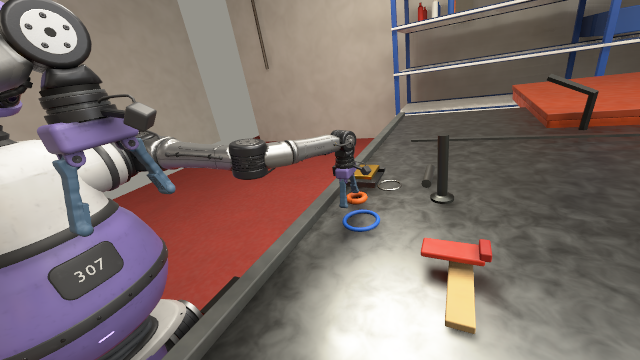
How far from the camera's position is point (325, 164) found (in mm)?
4230

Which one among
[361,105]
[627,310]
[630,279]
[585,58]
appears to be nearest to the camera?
[627,310]

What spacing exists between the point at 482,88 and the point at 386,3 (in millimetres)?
2044

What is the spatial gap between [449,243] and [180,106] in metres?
7.170

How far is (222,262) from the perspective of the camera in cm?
229.2

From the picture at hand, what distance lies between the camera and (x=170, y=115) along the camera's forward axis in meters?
6.214

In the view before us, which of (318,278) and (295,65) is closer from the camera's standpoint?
(318,278)

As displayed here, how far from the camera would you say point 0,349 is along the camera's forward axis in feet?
1.585

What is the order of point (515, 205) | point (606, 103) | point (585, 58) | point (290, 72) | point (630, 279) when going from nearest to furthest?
point (630, 279) < point (515, 205) < point (606, 103) < point (585, 58) < point (290, 72)

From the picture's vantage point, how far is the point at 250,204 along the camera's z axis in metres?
3.291

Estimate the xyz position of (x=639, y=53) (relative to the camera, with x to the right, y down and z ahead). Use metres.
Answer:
(3.981, -1.576, 3.265)

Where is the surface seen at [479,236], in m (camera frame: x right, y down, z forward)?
(0.431, 0.153, 0.708)

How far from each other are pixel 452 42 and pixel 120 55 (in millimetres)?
6180

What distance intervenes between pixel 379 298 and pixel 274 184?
3309mm

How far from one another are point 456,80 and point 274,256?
4587 mm

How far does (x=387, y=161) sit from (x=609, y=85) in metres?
1.737

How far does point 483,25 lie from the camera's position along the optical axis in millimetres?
3805

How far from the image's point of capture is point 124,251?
624 mm

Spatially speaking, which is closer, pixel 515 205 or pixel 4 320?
pixel 4 320

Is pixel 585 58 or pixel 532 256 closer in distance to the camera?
pixel 532 256

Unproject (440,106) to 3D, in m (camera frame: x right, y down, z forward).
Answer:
(1.681, -1.025, 3.654)

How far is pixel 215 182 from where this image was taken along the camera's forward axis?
4274 mm

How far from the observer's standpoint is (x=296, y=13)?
4.902m
